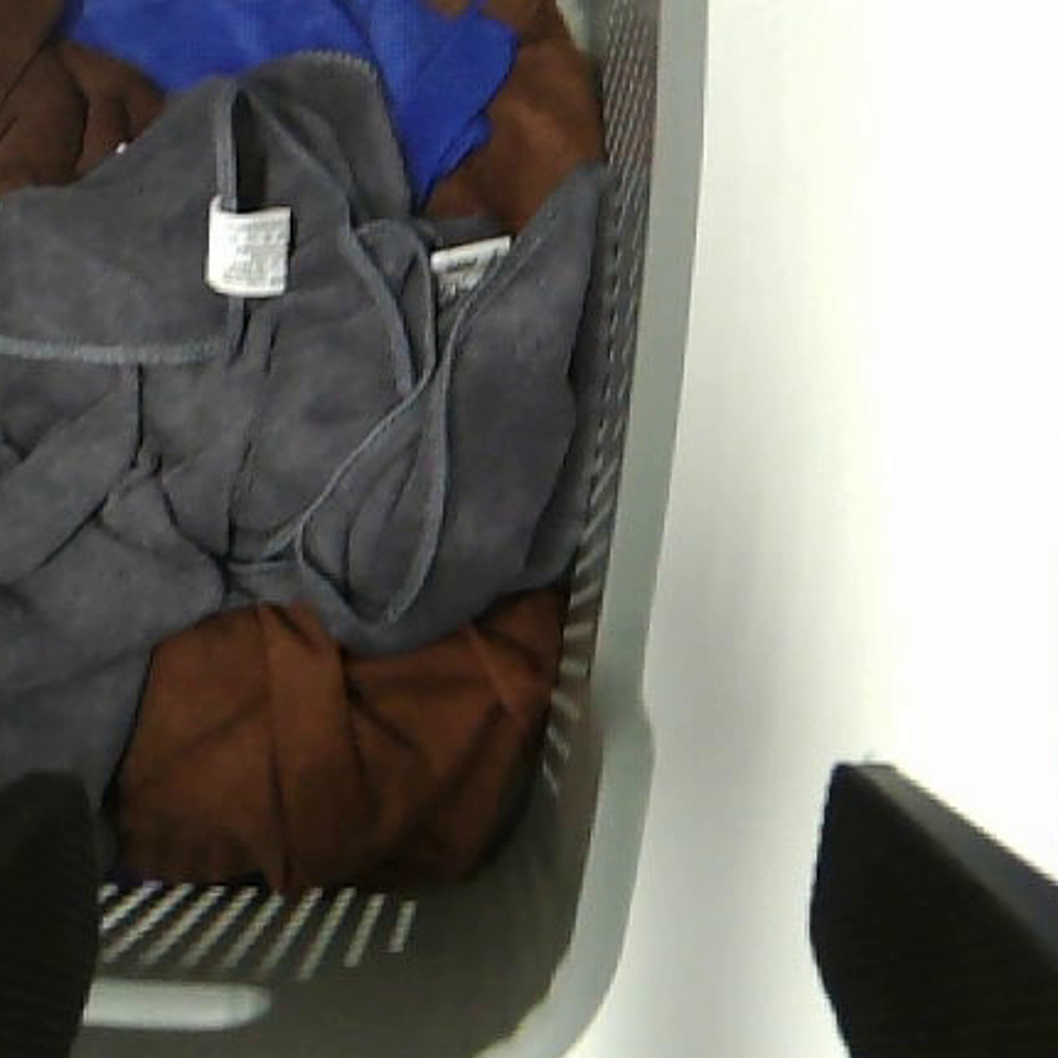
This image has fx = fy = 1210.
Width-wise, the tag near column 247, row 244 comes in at 1 inch.
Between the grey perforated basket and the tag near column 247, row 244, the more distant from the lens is the tag.
